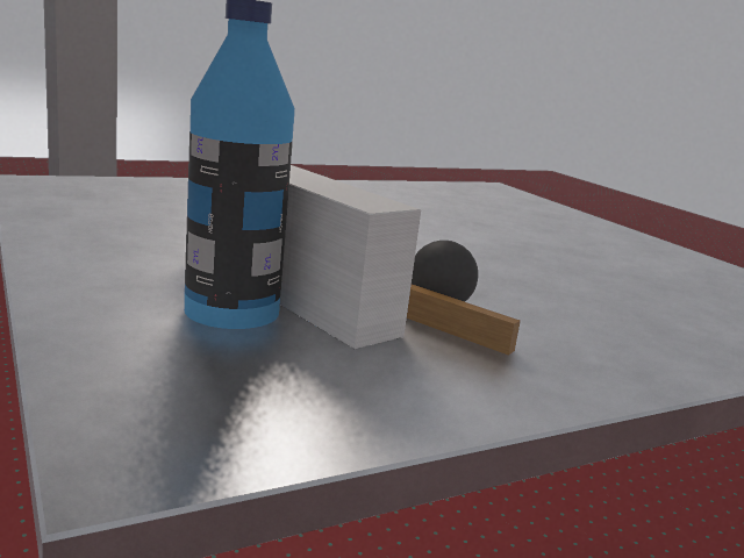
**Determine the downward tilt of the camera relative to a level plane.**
18 degrees

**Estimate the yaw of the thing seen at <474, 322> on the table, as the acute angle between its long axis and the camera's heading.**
56 degrees

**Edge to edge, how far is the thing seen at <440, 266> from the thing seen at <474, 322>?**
0.2 inches

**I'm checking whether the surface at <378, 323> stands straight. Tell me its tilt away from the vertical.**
0 degrees

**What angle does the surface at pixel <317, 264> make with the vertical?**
0 degrees

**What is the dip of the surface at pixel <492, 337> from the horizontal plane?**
90 degrees

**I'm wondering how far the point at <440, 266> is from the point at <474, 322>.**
2.3 inches

